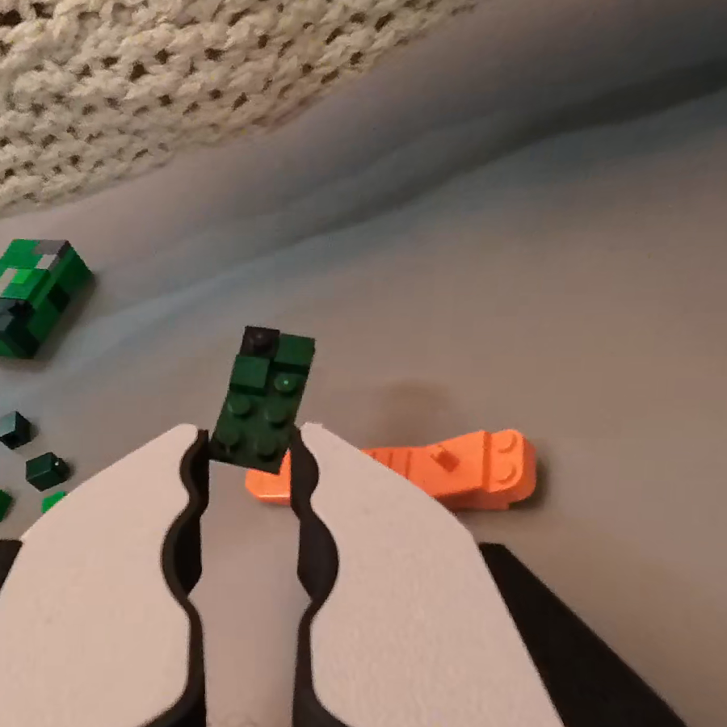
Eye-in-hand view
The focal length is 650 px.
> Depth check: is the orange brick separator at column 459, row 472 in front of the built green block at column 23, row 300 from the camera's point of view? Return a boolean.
true
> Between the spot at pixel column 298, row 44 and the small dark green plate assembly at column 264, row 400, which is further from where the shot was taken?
spot at pixel column 298, row 44
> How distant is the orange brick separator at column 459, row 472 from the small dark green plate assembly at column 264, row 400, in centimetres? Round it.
5
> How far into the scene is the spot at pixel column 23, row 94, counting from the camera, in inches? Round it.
6
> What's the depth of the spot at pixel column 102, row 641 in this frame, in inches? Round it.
3
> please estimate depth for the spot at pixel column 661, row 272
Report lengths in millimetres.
196
